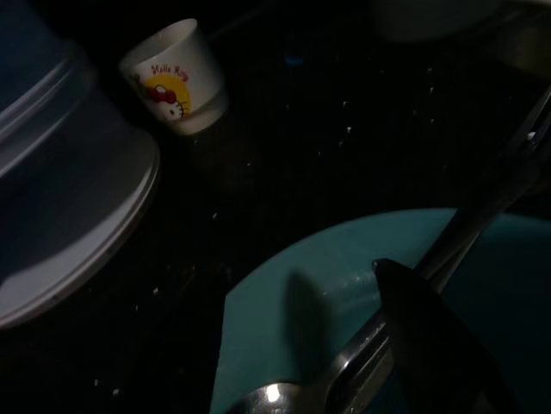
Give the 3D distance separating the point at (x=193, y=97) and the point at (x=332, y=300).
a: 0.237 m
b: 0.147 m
a: 0.237 m
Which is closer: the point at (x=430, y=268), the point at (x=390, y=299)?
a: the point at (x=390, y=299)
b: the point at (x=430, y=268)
a: the point at (x=390, y=299)
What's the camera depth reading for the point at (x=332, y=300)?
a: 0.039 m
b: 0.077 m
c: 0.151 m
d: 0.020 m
c: 0.151 m
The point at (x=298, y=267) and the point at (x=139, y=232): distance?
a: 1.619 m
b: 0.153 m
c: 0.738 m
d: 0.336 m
b: 0.153 m
